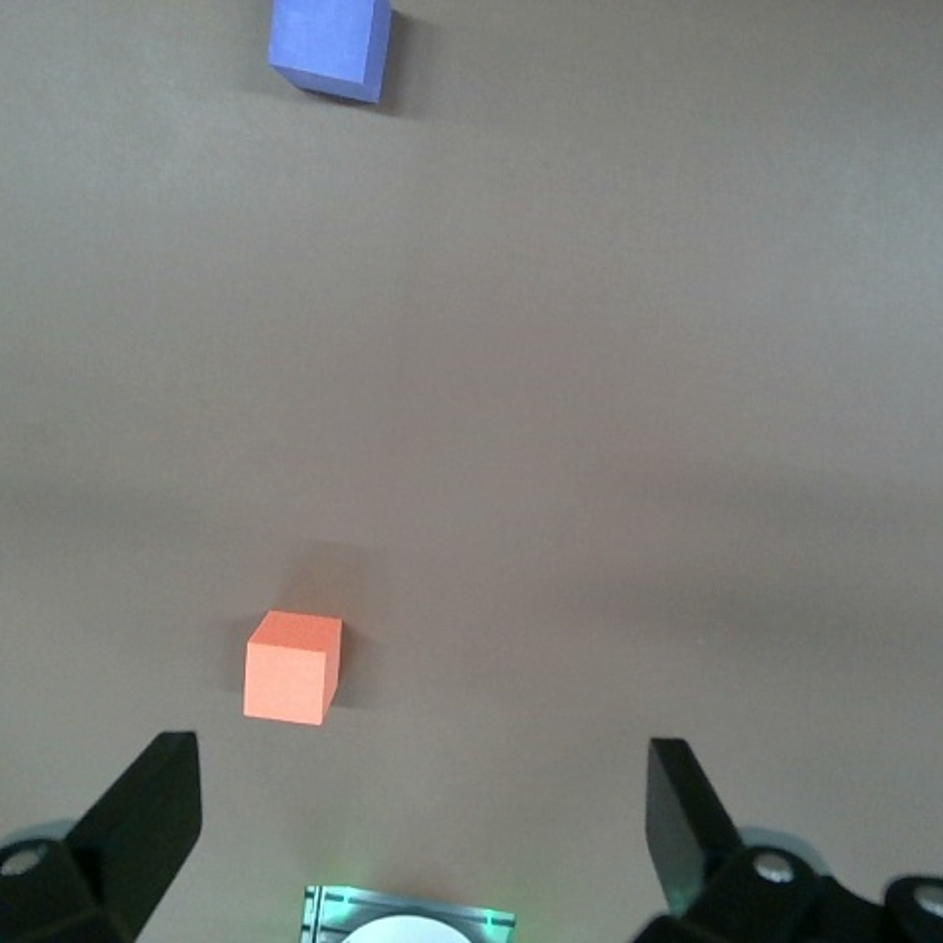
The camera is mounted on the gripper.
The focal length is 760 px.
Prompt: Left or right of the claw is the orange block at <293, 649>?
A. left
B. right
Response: A. left

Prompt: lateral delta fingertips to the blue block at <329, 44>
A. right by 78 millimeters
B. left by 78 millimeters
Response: B. left by 78 millimeters

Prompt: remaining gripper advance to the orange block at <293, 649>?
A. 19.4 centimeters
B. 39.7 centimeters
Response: B. 39.7 centimeters

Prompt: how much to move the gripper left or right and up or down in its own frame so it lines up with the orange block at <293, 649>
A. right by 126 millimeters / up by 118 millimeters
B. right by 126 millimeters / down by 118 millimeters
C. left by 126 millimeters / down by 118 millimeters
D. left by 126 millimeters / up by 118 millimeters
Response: C. left by 126 millimeters / down by 118 millimeters

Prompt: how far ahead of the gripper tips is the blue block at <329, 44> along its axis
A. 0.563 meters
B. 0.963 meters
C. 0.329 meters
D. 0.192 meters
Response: C. 0.329 meters

